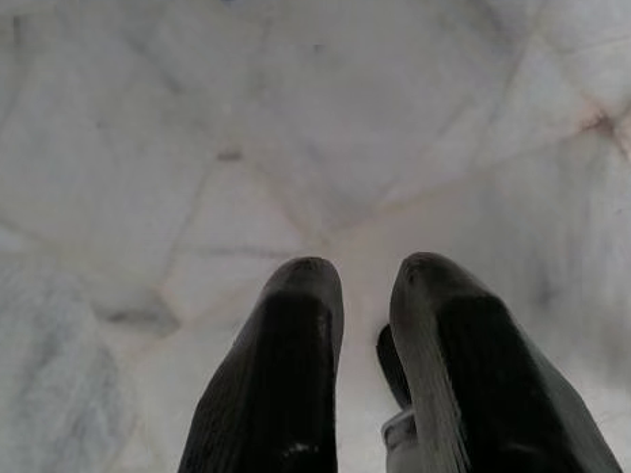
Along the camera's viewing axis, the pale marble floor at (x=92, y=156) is 78 centimeters out.
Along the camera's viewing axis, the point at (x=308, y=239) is 70 centimeters out.
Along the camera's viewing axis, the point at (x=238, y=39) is 74 centimeters out.
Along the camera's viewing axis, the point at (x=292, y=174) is 71 centimeters out.
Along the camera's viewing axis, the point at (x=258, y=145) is 72 centimeters out.
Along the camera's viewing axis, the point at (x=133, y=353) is 74 centimeters out.
